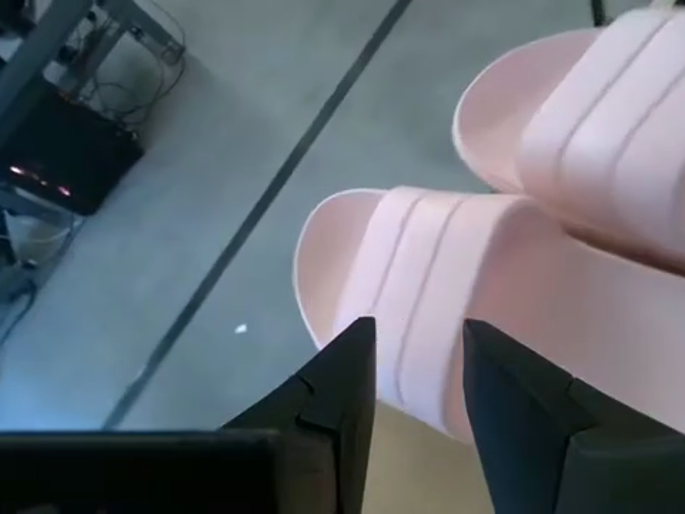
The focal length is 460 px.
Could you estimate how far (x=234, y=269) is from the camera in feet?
5.998

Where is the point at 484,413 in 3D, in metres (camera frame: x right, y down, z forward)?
(0.026, 0.029, 0.083)

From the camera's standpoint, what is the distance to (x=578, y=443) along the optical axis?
5.3 centimetres

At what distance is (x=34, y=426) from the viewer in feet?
7.211

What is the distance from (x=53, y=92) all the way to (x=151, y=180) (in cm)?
59.2

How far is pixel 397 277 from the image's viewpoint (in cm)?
19.5

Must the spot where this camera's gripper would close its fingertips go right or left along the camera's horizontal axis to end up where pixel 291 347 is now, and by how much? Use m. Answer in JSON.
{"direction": "left", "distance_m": 0.185}

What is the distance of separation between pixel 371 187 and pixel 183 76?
1567 mm

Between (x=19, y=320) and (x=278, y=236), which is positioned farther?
(x=19, y=320)

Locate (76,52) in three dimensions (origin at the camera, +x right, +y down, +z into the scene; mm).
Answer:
(-1505, -1164, 2761)

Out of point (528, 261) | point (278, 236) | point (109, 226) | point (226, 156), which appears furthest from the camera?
point (109, 226)

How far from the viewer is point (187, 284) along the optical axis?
6.383 ft

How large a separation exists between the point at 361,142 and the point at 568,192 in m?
1.556

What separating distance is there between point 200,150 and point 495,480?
233.1cm

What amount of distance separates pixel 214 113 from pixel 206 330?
3.571 ft

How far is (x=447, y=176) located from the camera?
4.708 feet

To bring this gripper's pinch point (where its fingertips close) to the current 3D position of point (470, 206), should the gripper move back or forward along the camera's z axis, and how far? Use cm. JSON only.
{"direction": "forward", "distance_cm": 7.8}

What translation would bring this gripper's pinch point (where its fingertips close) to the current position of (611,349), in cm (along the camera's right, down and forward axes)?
(8.1, 1.5, 5.7)

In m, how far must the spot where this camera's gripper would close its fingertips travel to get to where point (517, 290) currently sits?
0.085

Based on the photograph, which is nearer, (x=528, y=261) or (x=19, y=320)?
(x=528, y=261)

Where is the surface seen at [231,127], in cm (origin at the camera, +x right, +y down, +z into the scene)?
(-50.1, -59.0, 217.0)

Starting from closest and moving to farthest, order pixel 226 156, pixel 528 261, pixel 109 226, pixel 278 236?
pixel 528 261
pixel 278 236
pixel 226 156
pixel 109 226

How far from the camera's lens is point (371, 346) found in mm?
88

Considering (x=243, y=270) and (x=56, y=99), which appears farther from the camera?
(x=56, y=99)

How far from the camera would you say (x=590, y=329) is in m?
0.171

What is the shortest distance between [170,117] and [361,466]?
8.812 ft

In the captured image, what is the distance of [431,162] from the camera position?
1.484m
